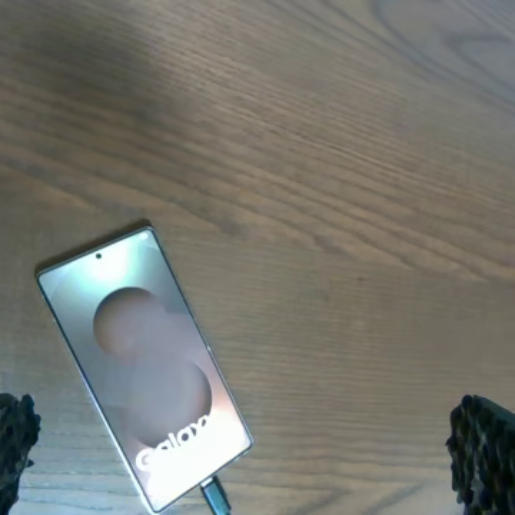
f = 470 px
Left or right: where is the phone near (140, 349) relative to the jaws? Left
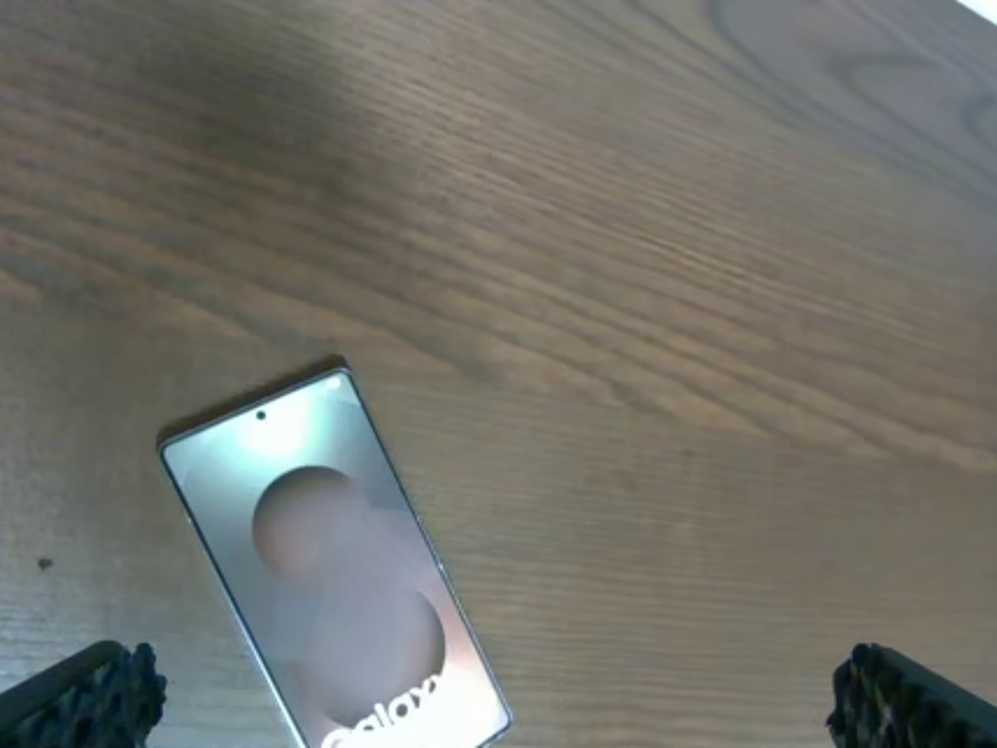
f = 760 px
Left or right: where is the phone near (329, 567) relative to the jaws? Left
